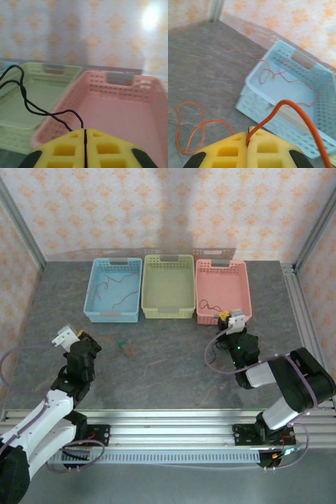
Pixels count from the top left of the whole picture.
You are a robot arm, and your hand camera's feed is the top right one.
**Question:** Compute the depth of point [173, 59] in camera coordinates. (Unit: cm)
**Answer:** 31.4 centimeters

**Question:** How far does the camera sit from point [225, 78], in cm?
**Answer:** 34.5 centimeters

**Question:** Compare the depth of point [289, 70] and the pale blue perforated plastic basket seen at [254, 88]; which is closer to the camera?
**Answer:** the pale blue perforated plastic basket seen at [254, 88]

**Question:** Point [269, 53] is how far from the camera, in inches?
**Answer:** 14.6 inches

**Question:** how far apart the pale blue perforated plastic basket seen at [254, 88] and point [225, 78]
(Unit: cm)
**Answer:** 13.4 centimeters

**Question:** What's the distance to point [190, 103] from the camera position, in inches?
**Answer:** 10.1 inches

